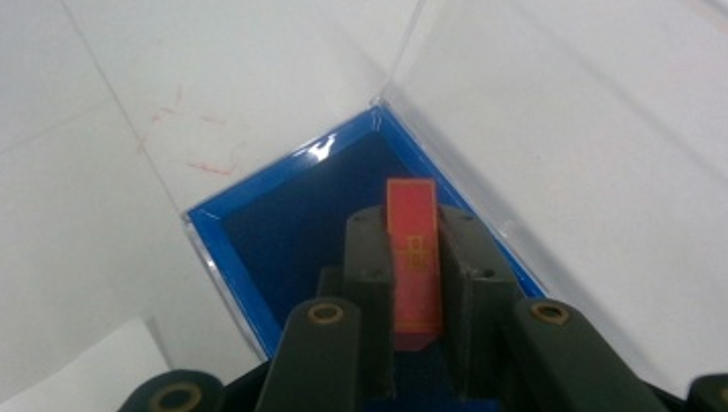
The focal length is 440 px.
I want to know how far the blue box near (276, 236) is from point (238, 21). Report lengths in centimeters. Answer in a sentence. Measured point to point, the blue box near (276, 236) and point (238, 21) are 12.1 centimeters apart.
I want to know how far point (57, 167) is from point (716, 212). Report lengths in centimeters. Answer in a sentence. Measured point to point, point (57, 167) and point (716, 212) are 26.2 centimeters apart.
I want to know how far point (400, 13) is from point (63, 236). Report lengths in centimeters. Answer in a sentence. Measured point to point, point (400, 13) and point (63, 236) are 17.4 centimeters apart.
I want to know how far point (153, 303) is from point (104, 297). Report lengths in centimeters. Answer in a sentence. Measured point to point, point (153, 303) and point (104, 297) are 1.8 centimeters apart.
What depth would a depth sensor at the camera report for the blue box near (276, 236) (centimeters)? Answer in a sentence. The blue box near (276, 236) lies at roughly 14.9 centimeters from the camera.
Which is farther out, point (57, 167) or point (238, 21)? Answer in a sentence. Between point (57, 167) and point (238, 21), the object deeper in the scene is point (238, 21).
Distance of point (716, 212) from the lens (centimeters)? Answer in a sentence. The distance between the lens and point (716, 212) is 16.6 centimeters.
